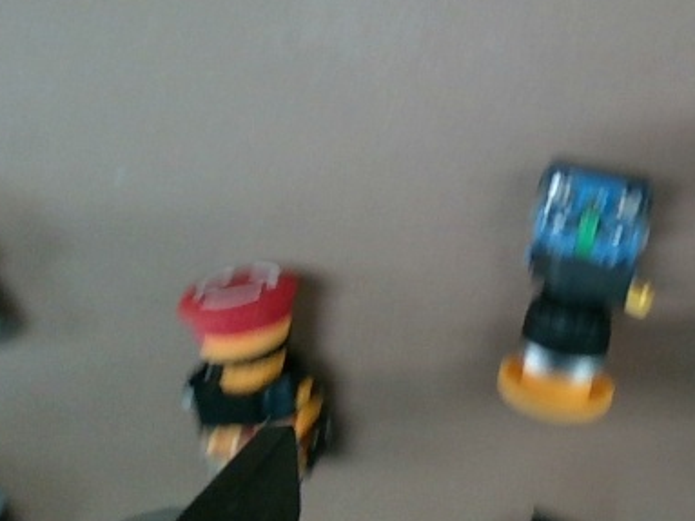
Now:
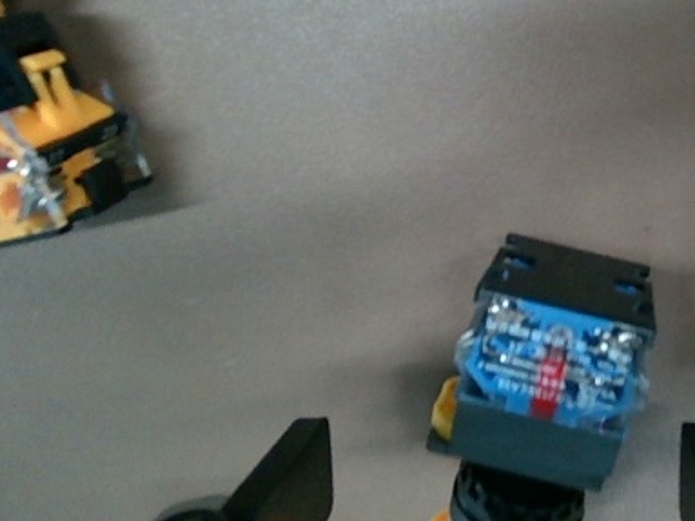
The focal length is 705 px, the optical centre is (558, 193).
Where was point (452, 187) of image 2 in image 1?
[513, 483]
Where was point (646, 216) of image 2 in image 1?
[619, 517]
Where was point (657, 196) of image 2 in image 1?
[627, 508]
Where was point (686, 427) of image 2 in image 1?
on the gripper
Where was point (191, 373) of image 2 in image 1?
out of view
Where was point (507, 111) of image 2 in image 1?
[551, 450]
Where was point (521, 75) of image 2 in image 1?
[563, 433]
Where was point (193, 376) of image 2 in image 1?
out of view
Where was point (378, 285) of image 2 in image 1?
out of view
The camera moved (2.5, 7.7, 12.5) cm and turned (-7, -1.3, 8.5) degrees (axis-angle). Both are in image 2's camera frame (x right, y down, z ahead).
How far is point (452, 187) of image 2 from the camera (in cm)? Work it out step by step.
Same point in image 1: (513, 483)
Lens distortion: small
Corrected for the turn = (513, 483) rotated by (7, 1.3, -8.5) degrees = (566, 389)
Shift in y = 389 − 187 = 202 px
Pixels from centre = 389 − 193 = 196 px
Depth = (focal length × move down − pixels from centre × move ahead) ÷ shift = (705 × 7.7 − 196 × 12.5) ÷ 202 = (5428.5 − 2450) ÷ 202 = 2978.5 ÷ 202 = 14.7 cm
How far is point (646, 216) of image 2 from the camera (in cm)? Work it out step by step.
Same point in image 1: (619, 517)
Lens distortion: small
Corrected for the turn = (619, 517) rotated by (7, 1.3, -8.5) degrees = (671, 406)
Shift in y = 406 − 216 = 190 px
Pixels from centre = 406 − 193 = 213 px
Depth = (focal length × move down − pixels from centre × move ahead) ÷ shift = (705 × 7.7 − 213 × 12.5) ÷ 190 = (5428.5 − 2662.5) ÷ 190 = 2766 ÷ 190 = 14.6 cm
